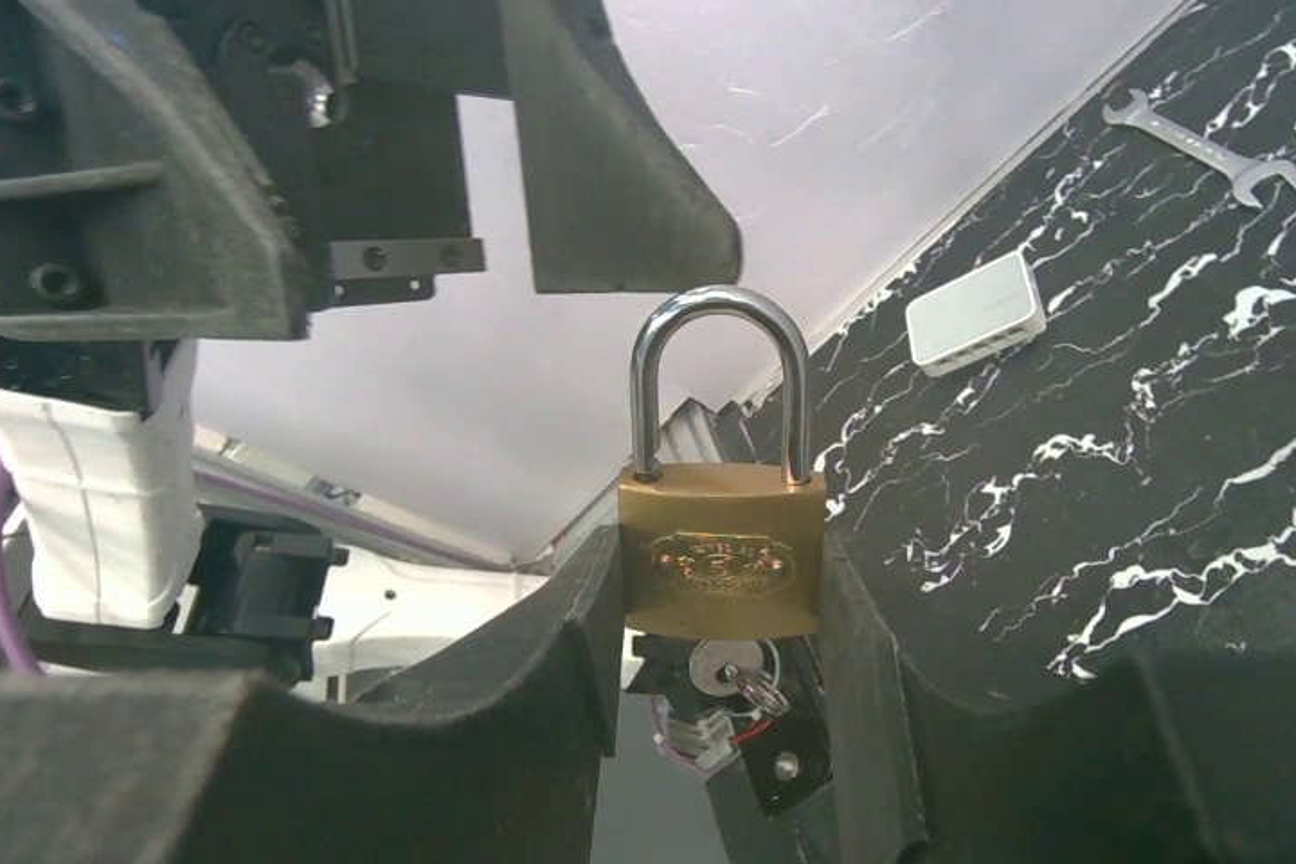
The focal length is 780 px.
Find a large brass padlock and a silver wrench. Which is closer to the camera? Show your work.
Large brass padlock: at (719, 517), depth ≈ 13.4 cm
Silver wrench: at (1244, 170), depth ≈ 53.6 cm
Compare the depths: 13.4 < 53.6
Answer: large brass padlock
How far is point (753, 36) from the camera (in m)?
0.614
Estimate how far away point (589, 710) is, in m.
0.094
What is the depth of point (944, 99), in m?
0.696
